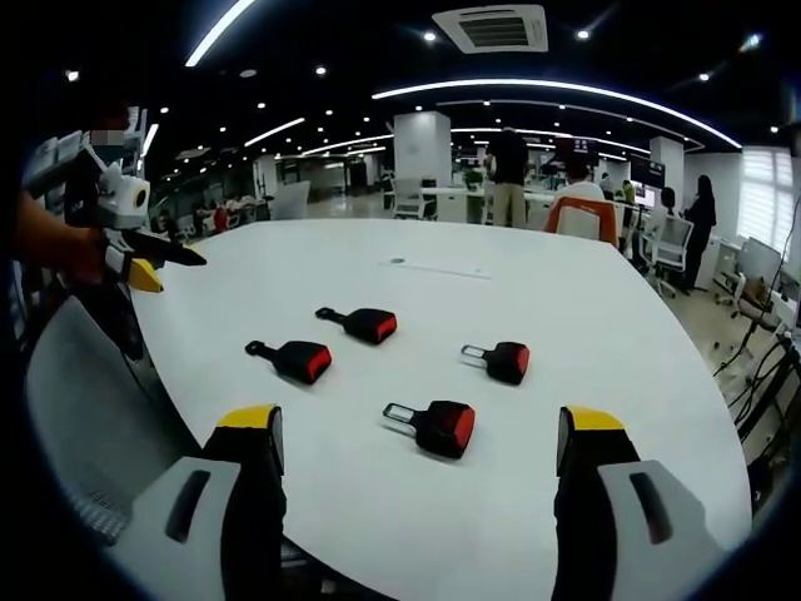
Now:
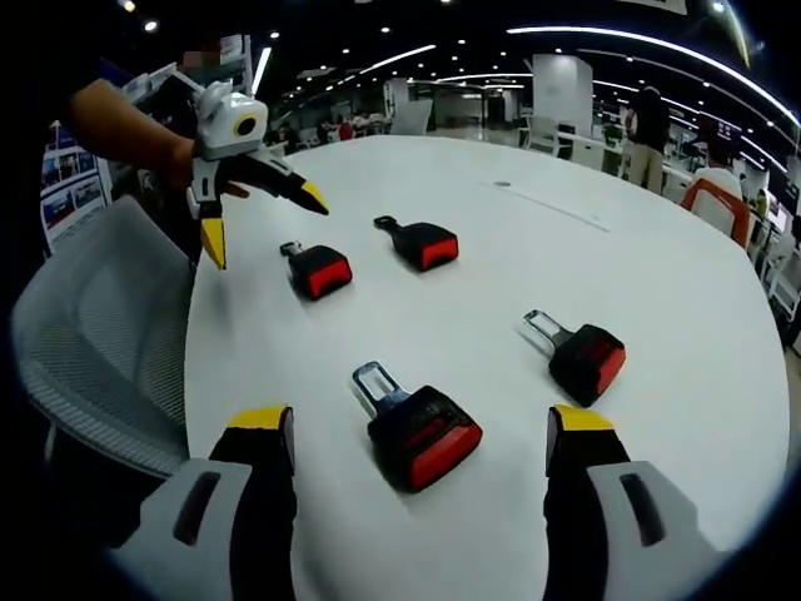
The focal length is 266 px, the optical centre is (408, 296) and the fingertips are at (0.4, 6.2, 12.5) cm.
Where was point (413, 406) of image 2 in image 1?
[437, 410]
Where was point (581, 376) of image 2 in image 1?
[508, 369]
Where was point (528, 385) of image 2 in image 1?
[480, 385]
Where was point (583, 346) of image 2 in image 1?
[502, 354]
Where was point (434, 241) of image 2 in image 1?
[381, 320]
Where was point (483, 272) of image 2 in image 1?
[419, 334]
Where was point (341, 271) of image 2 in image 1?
[325, 356]
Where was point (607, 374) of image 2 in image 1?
[522, 362]
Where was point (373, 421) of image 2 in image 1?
[415, 432]
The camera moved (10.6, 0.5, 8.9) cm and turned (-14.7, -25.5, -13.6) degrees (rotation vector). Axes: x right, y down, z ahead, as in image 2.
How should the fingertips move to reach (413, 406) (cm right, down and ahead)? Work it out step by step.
In image 1: (437, 410)
Lens distortion: small
With the camera's turn undone = (437, 410) rotated by (14.7, 25.5, 13.6) degrees = (540, 363)
Parallax in x = 540 - 413 = 127 px
Pixels from centre = 540 - 408 = 132 px
Depth = (focal length * move right - pixels from centre * move ahead) / parallax = (266 * 10.6 - 132 * 8.9) / 127 = (2819.6 - 1174.8) / 127 = 1644.8 / 127 = 13.0 cm
Right of the camera: about 0.3 cm
Down from the camera: about 5.7 cm
From the fingertips = (right, down, depth) - fingertips = (0.3, 5.7, 13.0) - (0.4, 6.2, 12.5) = (-0.1, -0.5, 0.5) cm
Between the fingers? yes
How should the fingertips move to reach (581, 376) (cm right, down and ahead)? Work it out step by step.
In image 1: (508, 369)
Lens distortion: too large to triangulate
Estimated depth: about 14.6 cm
Right of the camera: about 11.7 cm
Down from the camera: about 5.4 cm
From the fingertips = (right, down, depth) - fingertips = (11.7, 5.4, 14.6) - (0.4, 6.2, 12.5) = (11.3, -0.8, 2.1) cm
Between the fingers? no
